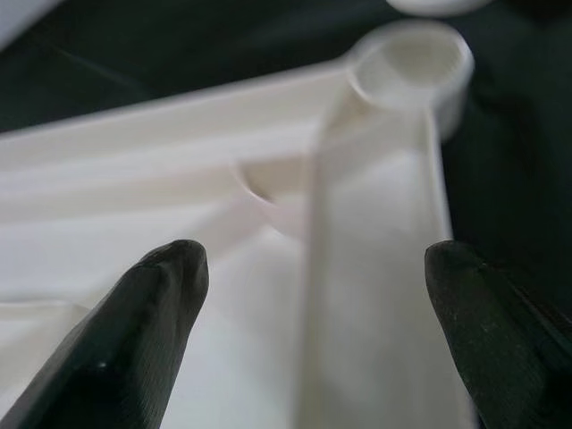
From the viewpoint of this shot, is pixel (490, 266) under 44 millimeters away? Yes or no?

No

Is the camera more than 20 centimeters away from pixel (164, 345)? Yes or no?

No

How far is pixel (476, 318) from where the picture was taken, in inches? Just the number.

3

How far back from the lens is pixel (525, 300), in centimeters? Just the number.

7

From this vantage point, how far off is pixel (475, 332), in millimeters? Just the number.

75

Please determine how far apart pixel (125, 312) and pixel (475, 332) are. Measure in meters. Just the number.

0.07

